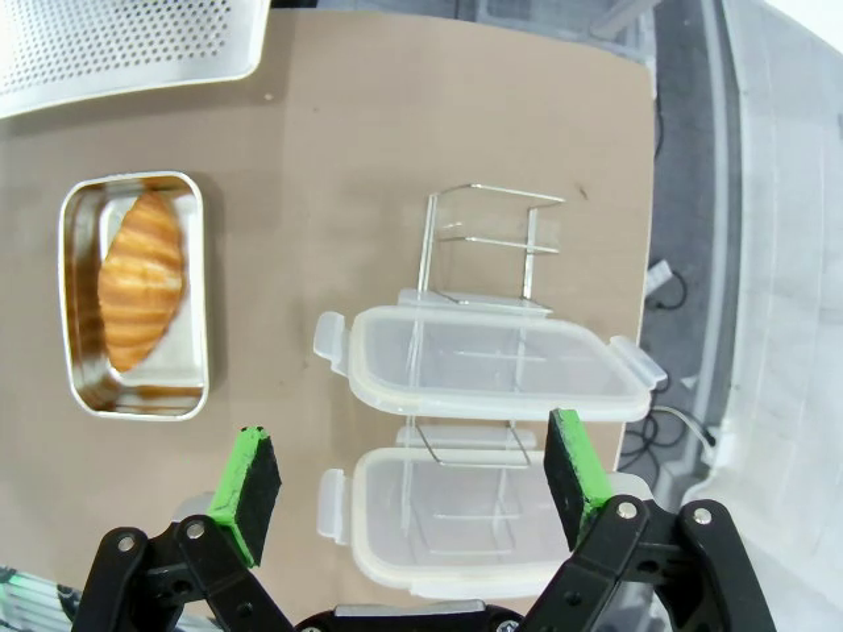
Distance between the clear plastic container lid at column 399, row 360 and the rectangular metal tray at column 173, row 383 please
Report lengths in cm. Roughly 22.7 cm in a straight line.
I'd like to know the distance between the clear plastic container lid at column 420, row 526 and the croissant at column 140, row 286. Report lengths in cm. Around 26.9 cm.
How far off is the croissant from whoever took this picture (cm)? Somewhere near 31.8 cm.
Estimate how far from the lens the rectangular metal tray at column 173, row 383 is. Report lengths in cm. It's about 37.5 cm away.
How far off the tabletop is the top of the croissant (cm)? Its top is 5.1 cm up.
